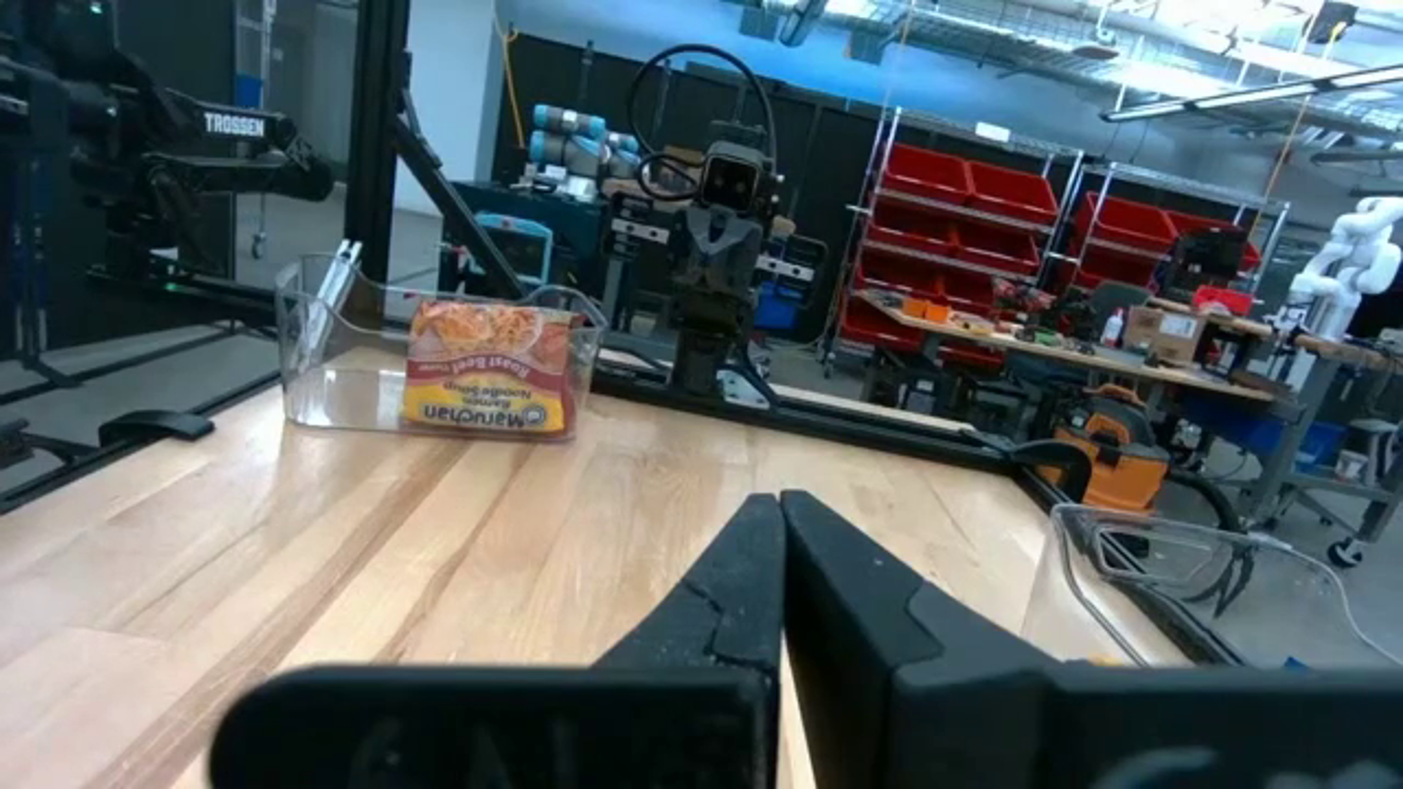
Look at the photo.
Query: Would you mind estimating how wide the orange Maruchan noodle packet seen at column 489, row 349 is in cm?
Result: 12.0
Query: Find the depth of the orange Maruchan noodle packet seen at column 489, row 349. I need it in cm.
Result: 54.7
